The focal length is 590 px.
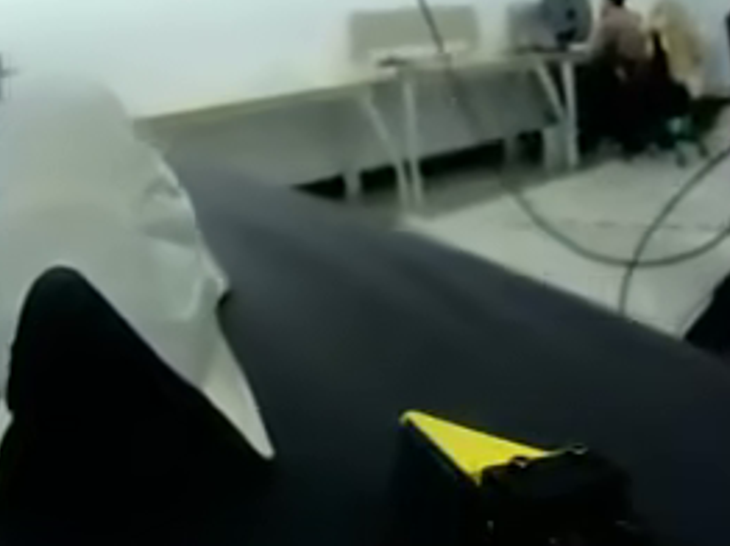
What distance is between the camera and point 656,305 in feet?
6.289

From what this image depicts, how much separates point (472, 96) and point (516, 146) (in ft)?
1.825

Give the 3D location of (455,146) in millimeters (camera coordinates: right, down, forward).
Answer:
(636, -828, 3914)

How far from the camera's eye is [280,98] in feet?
8.841

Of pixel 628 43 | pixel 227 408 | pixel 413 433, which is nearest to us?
pixel 413 433

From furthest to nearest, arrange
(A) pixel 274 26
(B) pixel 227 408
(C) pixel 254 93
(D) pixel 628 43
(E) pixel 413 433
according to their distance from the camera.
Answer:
(D) pixel 628 43, (A) pixel 274 26, (C) pixel 254 93, (B) pixel 227 408, (E) pixel 413 433

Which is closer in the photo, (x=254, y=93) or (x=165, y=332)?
(x=165, y=332)

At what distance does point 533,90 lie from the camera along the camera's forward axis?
13.433 feet

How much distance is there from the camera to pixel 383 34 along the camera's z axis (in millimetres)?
3454

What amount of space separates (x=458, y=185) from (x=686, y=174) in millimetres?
1594

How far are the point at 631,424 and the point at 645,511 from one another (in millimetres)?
43

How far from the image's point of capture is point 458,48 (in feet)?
12.295

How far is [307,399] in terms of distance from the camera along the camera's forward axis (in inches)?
8.36

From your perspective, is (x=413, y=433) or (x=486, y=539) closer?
(x=486, y=539)

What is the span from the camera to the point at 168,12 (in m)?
2.824

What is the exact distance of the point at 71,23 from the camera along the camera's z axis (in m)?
2.582

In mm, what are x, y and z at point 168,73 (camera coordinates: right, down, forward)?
(-1028, -1073, 2902)

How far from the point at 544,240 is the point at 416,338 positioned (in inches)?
98.84

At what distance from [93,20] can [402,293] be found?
304.0cm

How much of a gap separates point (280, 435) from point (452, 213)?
3008 mm

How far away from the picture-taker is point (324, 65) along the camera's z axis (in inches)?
130.98

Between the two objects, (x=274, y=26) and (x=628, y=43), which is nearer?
(x=274, y=26)

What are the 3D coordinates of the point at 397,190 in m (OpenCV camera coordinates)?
(0.202, -0.491, 3.581)
